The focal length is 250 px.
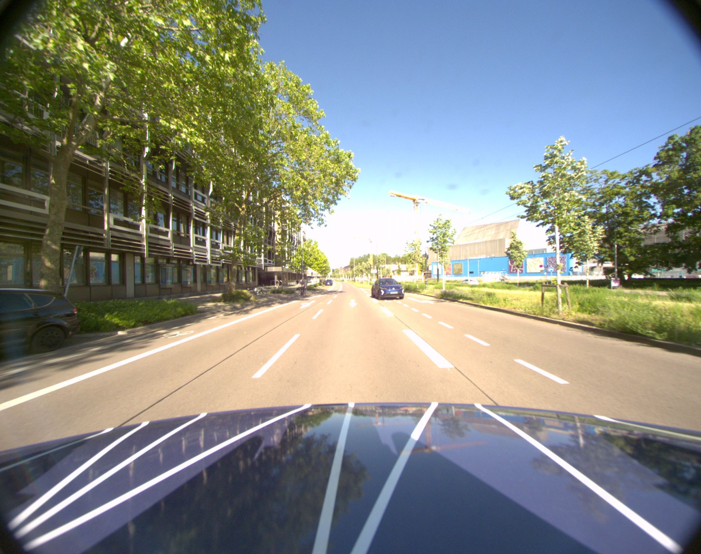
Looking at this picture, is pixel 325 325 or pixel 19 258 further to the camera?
pixel 19 258

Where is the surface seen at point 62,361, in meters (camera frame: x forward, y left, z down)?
(5.77, 6.78, 1.91)

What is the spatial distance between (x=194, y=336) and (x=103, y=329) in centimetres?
307

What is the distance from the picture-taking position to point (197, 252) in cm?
2381

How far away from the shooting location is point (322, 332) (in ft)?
25.9

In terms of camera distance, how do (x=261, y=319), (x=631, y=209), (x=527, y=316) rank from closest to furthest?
(x=527, y=316) → (x=261, y=319) → (x=631, y=209)

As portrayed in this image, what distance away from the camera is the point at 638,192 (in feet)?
100

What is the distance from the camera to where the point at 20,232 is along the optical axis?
10320 millimetres

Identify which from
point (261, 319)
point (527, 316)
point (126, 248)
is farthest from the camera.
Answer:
point (126, 248)

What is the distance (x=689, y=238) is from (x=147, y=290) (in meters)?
54.5

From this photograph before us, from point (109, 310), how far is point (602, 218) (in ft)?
144

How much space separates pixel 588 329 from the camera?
6.73 meters

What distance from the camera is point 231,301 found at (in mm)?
17915

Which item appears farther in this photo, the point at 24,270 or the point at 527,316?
the point at 24,270

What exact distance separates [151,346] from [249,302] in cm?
1218

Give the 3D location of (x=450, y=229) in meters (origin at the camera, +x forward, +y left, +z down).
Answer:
(18.15, -7.30, -3.70)

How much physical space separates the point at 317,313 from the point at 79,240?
12643 mm

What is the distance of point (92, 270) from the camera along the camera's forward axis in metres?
16.2

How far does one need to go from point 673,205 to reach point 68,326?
43509mm

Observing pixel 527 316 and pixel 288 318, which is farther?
pixel 288 318

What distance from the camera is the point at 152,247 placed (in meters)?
17.0

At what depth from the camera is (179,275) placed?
70.2 ft

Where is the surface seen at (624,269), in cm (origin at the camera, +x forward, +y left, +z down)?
(2694, -2989, -113)
